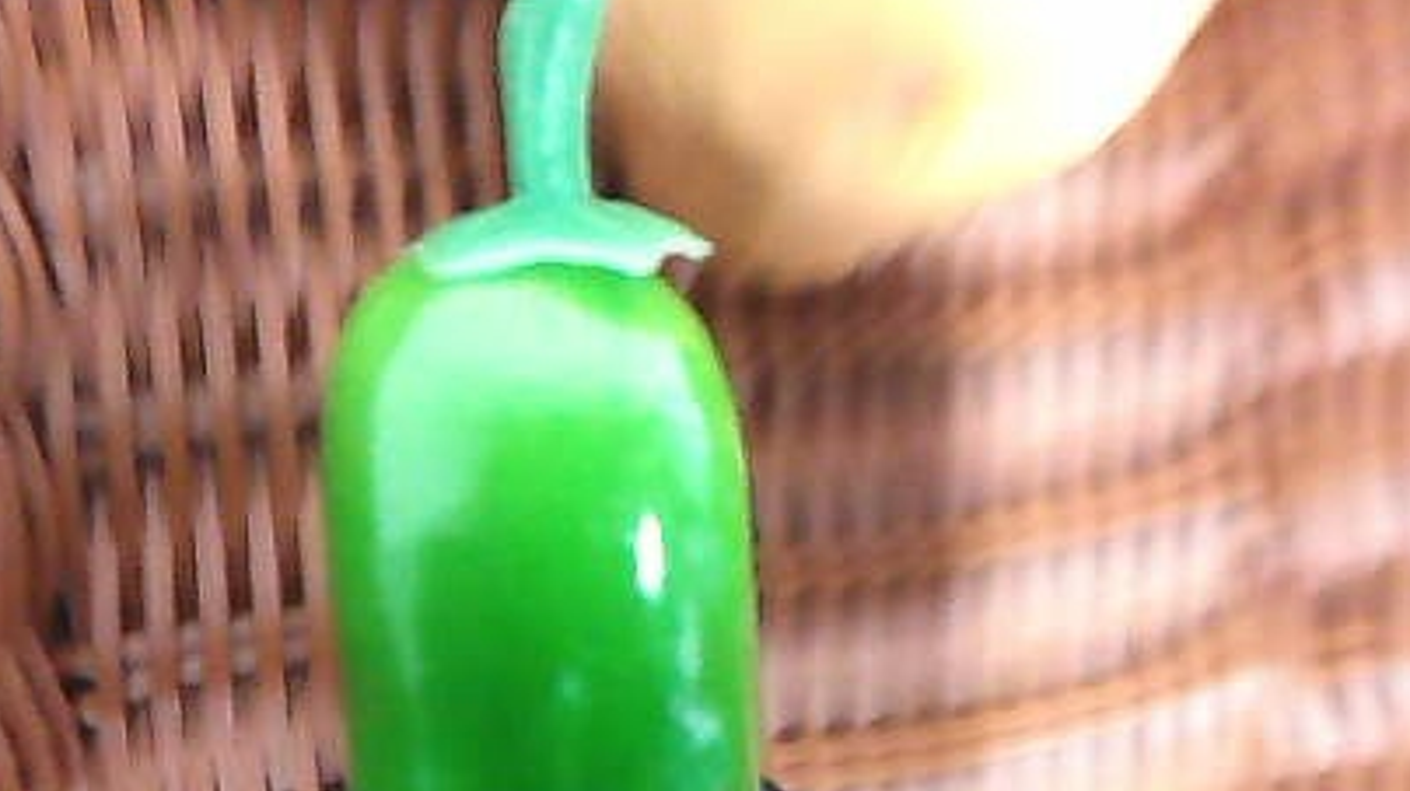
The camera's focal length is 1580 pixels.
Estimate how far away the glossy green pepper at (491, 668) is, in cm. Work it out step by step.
True size: about 2.9 cm
Endpoints: (345, 680), (756, 649)
Size in the image = sqrt((756 - 345)^2 + (680 - 649)^2) = 412 px
Distance from the camera = focal length * true size / size in the image = 1580 * 2.9 / 412 = 11.1 cm
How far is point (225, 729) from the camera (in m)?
0.162
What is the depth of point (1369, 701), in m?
0.173
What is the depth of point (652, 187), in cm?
15.2
